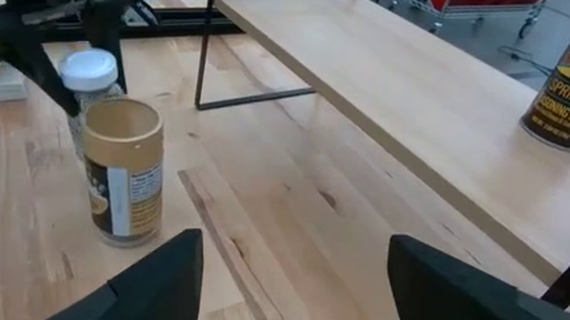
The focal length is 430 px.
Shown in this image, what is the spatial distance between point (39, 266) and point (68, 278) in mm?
26

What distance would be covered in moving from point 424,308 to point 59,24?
0.679m

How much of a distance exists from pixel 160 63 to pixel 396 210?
0.389 m

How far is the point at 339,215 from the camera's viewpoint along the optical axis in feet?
1.426

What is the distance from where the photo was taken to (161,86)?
0.567 metres

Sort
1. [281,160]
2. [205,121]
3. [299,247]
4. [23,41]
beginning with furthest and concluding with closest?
[205,121]
[281,160]
[299,247]
[23,41]

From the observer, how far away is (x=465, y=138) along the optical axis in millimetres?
302

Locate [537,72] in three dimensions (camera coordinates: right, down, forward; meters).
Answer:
(1.806, -0.626, 3.221)

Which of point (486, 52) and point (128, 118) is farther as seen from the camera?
point (486, 52)

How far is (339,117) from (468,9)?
321.2 cm

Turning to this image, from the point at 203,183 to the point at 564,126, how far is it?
0.305 m

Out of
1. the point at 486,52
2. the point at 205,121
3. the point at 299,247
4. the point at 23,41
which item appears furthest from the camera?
the point at 486,52

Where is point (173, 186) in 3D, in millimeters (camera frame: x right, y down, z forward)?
(-111, 26, 421)

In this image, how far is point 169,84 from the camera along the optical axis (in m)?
0.577

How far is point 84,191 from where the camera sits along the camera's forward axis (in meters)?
0.392

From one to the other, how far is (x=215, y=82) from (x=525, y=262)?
0.465m

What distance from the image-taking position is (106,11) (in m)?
0.356

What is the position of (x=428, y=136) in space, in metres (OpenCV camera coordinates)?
(0.095, -0.016, 0.294)

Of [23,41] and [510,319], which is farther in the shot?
[23,41]

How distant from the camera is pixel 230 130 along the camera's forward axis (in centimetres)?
51.8

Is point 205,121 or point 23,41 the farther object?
point 205,121

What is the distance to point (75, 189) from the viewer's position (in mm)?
393

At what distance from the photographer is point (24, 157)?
0.413 m
